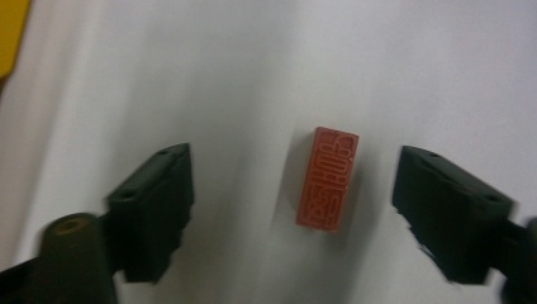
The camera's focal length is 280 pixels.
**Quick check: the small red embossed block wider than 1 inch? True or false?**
False

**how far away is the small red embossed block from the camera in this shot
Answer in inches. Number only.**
3.8

